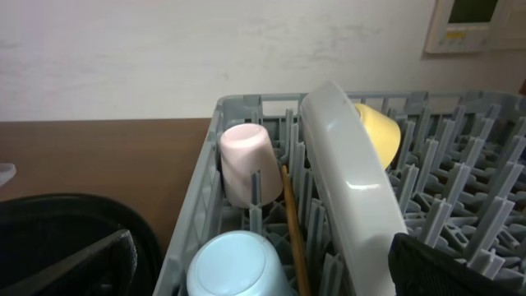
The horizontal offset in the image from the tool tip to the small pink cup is 16 mm left.
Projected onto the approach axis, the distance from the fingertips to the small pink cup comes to 197 mm.
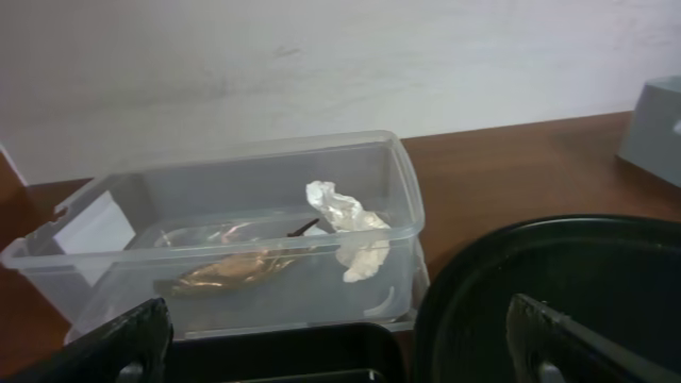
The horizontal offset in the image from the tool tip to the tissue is 14 mm right.
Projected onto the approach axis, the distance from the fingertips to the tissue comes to 130 mm.
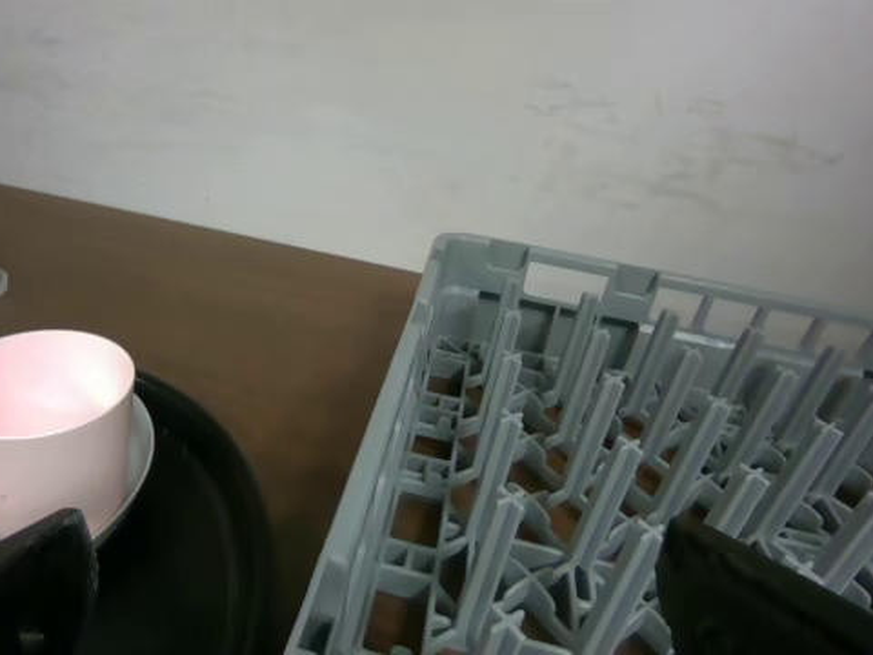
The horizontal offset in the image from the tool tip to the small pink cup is 162 mm left.
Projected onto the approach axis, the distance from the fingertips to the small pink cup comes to 167 mm.
